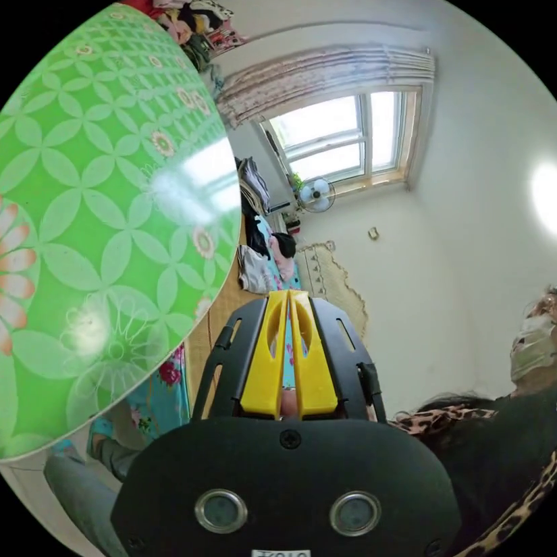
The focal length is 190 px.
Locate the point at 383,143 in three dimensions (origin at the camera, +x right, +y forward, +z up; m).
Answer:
(1.775, 2.525, 2.368)

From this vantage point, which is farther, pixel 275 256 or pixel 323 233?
pixel 323 233

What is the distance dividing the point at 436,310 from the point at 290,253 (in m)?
2.347

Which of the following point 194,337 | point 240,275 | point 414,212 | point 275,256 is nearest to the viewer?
point 194,337

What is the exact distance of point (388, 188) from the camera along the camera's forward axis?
314.3cm

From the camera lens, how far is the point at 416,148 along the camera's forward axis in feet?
7.159

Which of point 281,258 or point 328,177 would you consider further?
point 328,177

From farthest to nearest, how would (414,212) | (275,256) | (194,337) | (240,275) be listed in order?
(414,212) → (275,256) → (240,275) → (194,337)

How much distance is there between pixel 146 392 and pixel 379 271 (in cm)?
307.5

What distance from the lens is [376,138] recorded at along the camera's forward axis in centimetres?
242.0

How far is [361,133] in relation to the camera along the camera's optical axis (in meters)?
2.375

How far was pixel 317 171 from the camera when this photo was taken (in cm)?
305.8

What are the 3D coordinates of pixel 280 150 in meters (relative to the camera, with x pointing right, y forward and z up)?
(0.026, 2.505, 1.924)

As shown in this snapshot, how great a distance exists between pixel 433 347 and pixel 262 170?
11.593 feet

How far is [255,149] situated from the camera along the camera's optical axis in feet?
7.152

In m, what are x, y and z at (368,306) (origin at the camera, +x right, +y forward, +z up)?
(1.344, 2.612, -0.404)

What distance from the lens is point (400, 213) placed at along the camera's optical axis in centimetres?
291.9

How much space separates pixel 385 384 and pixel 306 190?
9.703 feet

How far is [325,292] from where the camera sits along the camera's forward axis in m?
2.721

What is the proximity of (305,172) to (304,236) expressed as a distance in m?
1.148

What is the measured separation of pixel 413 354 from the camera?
85.37 inches

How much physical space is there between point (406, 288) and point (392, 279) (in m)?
0.266

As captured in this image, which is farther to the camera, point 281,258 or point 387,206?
point 387,206
